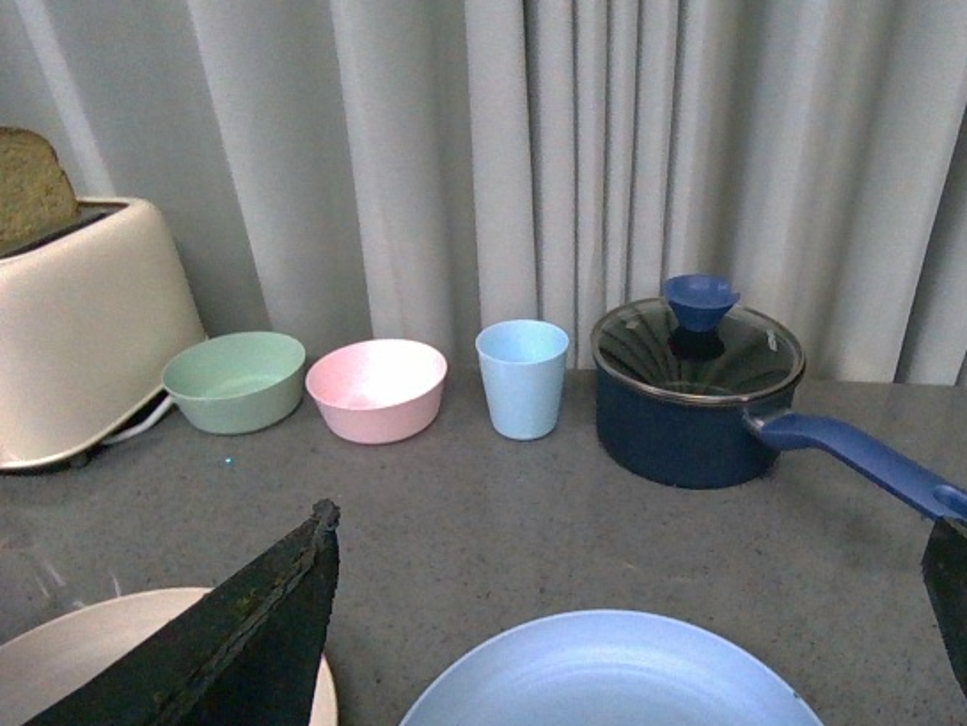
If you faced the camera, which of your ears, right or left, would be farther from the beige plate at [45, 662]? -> left
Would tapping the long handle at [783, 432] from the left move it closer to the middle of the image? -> no
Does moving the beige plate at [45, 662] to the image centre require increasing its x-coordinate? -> yes
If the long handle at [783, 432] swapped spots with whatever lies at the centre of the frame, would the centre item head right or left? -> right
